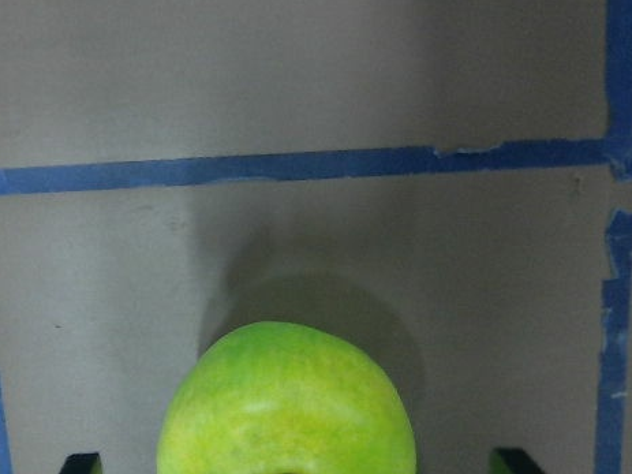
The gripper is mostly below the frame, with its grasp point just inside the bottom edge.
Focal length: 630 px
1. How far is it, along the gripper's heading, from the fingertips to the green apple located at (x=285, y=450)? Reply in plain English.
In the gripper's forward direction, the gap from the tips to the green apple located at (x=285, y=450) measures 2.0 centimeters.
